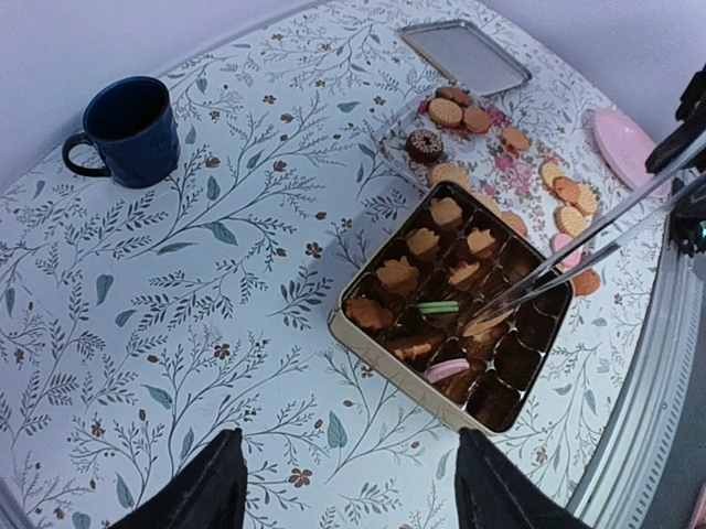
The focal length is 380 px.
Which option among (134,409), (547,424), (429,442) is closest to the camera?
(134,409)

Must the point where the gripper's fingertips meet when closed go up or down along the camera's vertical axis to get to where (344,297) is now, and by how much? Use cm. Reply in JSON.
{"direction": "up", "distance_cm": 2.3}

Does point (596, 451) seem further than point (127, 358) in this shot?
Yes

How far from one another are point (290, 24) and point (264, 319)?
460 millimetres

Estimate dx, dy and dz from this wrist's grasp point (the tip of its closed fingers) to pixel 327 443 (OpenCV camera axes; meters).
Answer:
(-0.019, 0.102, 0.196)

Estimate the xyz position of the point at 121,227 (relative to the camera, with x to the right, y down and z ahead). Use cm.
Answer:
(-22.9, -3.2, 33.1)

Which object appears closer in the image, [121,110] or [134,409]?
[134,409]

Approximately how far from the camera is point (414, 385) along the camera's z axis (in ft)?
0.929

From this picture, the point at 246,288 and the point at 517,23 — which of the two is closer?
the point at 246,288

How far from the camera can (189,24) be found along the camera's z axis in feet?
1.352

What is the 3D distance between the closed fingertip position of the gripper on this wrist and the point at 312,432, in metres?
0.221

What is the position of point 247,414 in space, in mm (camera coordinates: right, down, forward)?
(-85, 130, 288)

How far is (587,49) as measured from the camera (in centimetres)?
61.6

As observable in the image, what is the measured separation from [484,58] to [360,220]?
1.389ft

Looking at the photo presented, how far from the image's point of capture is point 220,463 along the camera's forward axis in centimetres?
7.4

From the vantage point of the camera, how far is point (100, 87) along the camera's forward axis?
368mm

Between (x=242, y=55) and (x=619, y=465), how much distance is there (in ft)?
2.354

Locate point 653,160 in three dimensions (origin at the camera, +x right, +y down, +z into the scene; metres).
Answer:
(0.149, -0.049, 0.138)

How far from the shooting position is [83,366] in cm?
27.2

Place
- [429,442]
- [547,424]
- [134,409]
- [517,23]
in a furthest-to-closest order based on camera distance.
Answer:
[517,23]
[547,424]
[429,442]
[134,409]

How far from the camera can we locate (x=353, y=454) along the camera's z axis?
290mm

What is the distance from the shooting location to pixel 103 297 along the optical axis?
301 mm

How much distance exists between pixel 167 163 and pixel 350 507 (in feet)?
1.208

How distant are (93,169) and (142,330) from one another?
0.175 m

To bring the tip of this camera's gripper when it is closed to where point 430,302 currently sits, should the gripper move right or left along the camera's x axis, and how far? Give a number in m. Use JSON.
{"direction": "right", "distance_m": 0.067}

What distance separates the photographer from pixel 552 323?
1.038 ft

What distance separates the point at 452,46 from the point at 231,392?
0.612 meters
